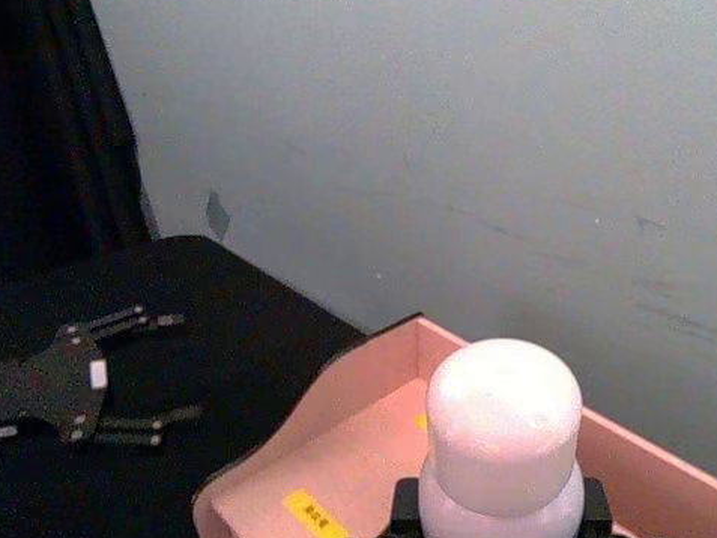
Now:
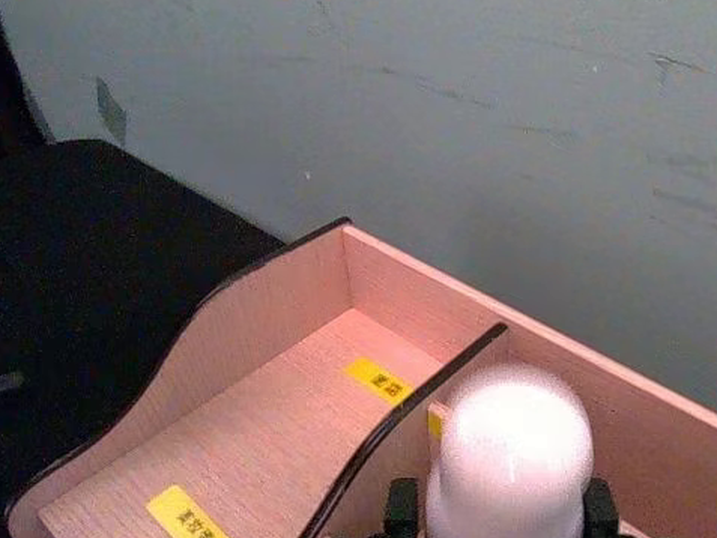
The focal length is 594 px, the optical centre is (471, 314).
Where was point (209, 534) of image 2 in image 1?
[326, 521]
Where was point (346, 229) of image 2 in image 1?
[420, 320]
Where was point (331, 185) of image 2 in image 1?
[398, 284]
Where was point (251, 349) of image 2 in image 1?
[350, 401]
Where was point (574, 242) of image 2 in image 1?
[583, 337]
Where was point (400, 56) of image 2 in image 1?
[462, 200]
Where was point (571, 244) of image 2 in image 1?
[580, 338]
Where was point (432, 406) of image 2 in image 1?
hidden
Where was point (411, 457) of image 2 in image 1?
hidden
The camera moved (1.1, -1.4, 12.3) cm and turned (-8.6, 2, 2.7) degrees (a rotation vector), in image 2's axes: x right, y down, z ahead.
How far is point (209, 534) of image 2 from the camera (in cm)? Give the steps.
Same point in image 1: (326, 521)
Lens distortion: small
Without the rotation = (326, 521) rotated by (8.6, -2, -2.7) degrees = (318, 433)
Shift in x = 318 - 209 = 109 px
Pixels from centre = 318 - 471 = -153 px
Depth = (focal length * move right - pixels from centre * move ahead) / shift = (594 * 1.1 - (-153) * 12.3) / 109 = (653.4 - (-1881.9)) / 109 = 2535.3 / 109 = 23.3 cm
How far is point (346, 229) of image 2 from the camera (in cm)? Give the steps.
Same point in image 1: (420, 320)
Lens distortion: small
Without the rotation = (420, 320) rotated by (8.6, -2, -2.7) degrees = (397, 233)
Shift in x = 397 - 346 = 51 px
Pixels from centre = 397 - 471 = -74 px
Depth = (focal length * move right - pixels from centre * move ahead) / shift = (594 * 1.1 - (-74) * 12.3) / 51 = (653.4 - (-910.2)) / 51 = 1563.6 / 51 = 30.7 cm
